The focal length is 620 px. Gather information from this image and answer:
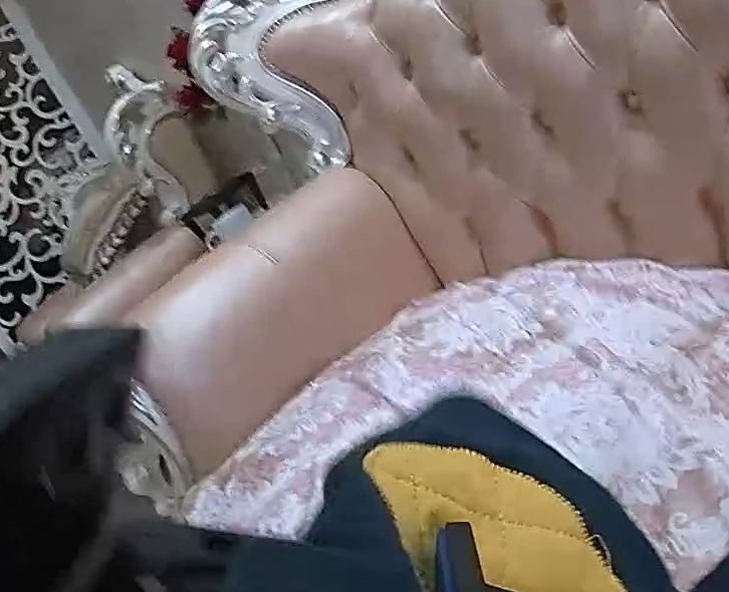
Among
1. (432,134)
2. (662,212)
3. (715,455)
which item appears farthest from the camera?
(432,134)

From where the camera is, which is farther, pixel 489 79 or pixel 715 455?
pixel 489 79

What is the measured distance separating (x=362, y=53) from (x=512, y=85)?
23.6 centimetres

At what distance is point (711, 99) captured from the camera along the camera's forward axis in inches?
21.35

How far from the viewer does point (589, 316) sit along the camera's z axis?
0.625 m

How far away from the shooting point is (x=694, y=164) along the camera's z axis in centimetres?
59.3

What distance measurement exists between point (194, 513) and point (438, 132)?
22.96 inches

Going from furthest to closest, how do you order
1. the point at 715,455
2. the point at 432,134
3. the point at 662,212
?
1. the point at 432,134
2. the point at 662,212
3. the point at 715,455

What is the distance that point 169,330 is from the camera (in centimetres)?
80.7

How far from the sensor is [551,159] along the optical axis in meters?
0.728

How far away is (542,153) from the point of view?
0.733 meters

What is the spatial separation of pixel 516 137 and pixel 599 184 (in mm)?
121

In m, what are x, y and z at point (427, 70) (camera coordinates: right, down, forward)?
(0.080, -0.303, 0.790)

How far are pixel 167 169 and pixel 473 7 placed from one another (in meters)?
0.896

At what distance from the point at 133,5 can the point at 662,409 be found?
1.550 meters

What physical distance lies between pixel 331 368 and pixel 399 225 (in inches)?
10.13

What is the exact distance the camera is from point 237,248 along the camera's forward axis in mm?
903

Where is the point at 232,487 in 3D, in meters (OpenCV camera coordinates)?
(-0.154, 0.216, 0.678)

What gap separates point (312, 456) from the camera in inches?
25.31

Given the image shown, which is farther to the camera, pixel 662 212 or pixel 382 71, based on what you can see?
pixel 382 71

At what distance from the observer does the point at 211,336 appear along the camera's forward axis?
81.3 centimetres

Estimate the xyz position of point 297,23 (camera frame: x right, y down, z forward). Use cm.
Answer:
(-10.8, -43.0, 90.5)
